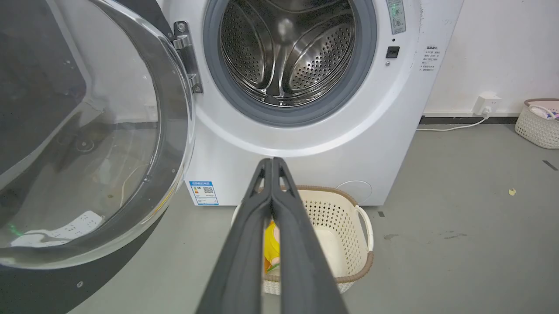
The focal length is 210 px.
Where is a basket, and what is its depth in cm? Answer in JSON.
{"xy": [332, 208], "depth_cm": 59.3}
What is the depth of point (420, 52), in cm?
39.2
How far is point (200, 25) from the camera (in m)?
0.401
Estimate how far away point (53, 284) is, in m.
0.250
